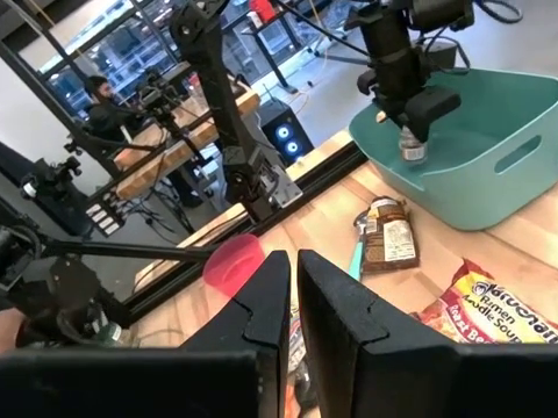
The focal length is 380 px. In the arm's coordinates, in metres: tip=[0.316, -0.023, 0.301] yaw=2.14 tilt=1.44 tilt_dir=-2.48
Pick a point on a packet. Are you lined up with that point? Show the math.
Packet: at (478, 314)
Spot straight below the gripper: below the picture
Gap right in the picture ≈ 0.047 m
Gap up in the picture ≈ 0.168 m
Picture right, in the arm's axes = (cos(yaw), sin(yaw)) = (cos(2.14), sin(2.14)) = (-0.539, 0.842)
Picture up, in the arm's axes = (-sin(yaw), cos(yaw)) = (-0.842, -0.539)
Move = gap right × picture right + gap up × picture up = 0.047 × (-0.539, 0.842) + 0.168 × (-0.842, -0.539) = (-0.167, -0.051) m
Target = tip + move = (0.316, -0.023) + (-0.167, -0.051) = (0.149, -0.074) m
Distance to move = √((-0.167)² + (-0.051)²) = 0.175 m
Lined up (within 0.02 m)? 0.175 ≥ 0.02, so no
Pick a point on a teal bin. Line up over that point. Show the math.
Teal bin: at (491, 167)
Spot straight below the gripper: below the picture
Gap right in the picture ≈ 0.142 m
Gap up in the picture ≈ 0.301 m
Picture right, in the arm's axes = (cos(yaw), sin(yaw)) = (cos(2.14), sin(2.14)) = (-0.539, 0.842)
Picture up, in the arm's axes = (-sin(yaw), cos(yaw)) = (-0.842, -0.539)
Move = gap right × picture right + gap up × picture up = 0.142 × (-0.539, 0.842) + 0.301 × (-0.842, -0.539) = (-0.330, -0.043) m
Target = tip + move = (0.316, -0.023) + (-0.330, -0.043) = (-0.014, -0.066) m
Distance to move = √((-0.330)² + (-0.043)²) = 0.333 m
Lined up already (within 0.02 m)? 0.333 ≥ 0.02, so no
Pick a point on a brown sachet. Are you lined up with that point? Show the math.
Brown sachet: at (390, 245)
Spot straight below the gripper: below the picture
Gap right in the picture ≈ 0.000 m
Gap up in the picture ≈ 0.343 m
Picture right, in the arm's axes = (cos(yaw), sin(yaw)) = (cos(2.14), sin(2.14)) = (-0.539, 0.842)
Picture up, in the arm's axes = (-sin(yaw), cos(yaw)) = (-0.842, -0.539)
Move = gap right × picture right + gap up × picture up = 0.000 × (-0.539, 0.842) + 0.343 × (-0.842, -0.539) = (-0.289, -0.185) m
Target = tip + move = (0.316, -0.023) + (-0.289, -0.185) = (0.027, -0.208) m
Distance to move = √((-0.289)² + (-0.185)²) = 0.343 m
Lined up (within 0.02 m)? 0.343 ≥ 0.02, so no
